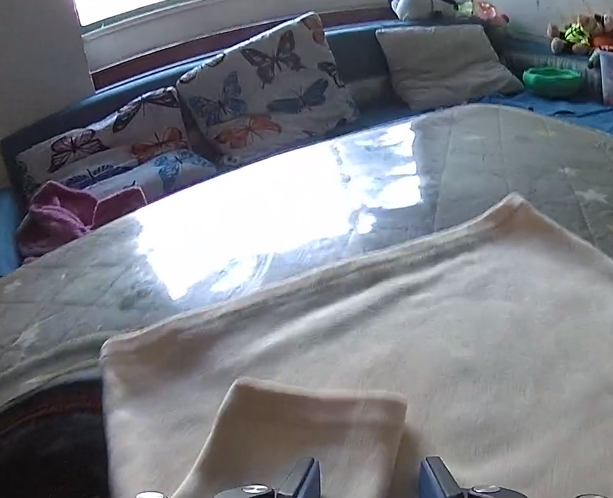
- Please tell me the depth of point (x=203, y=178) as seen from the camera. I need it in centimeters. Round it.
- 155 cm.
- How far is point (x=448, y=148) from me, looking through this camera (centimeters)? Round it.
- 47 cm.
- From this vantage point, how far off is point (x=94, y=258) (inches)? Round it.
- 16 in.
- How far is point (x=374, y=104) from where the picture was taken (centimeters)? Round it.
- 206 cm.
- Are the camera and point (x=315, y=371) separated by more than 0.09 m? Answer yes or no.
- Yes.
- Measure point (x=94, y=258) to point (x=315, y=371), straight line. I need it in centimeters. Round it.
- 27 cm.
